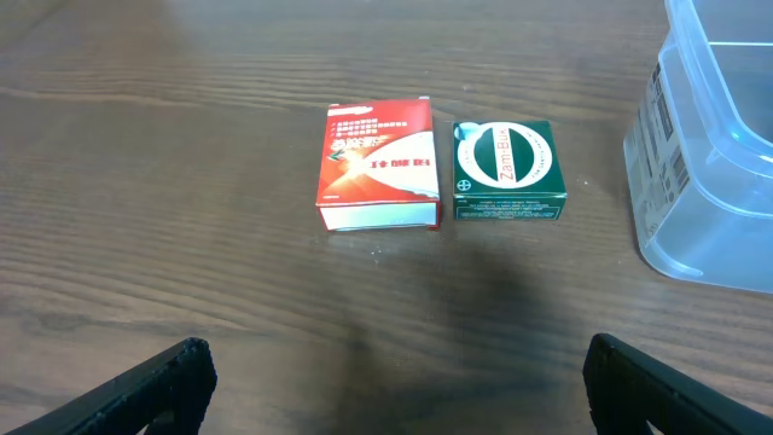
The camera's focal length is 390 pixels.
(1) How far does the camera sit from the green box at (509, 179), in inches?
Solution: around 8.9 inches
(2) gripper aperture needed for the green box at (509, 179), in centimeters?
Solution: around 6.0 centimeters
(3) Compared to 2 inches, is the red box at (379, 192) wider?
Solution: yes
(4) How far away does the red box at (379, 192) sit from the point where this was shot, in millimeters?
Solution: around 226 millimeters
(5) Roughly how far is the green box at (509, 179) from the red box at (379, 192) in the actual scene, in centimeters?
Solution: around 7.5 centimeters
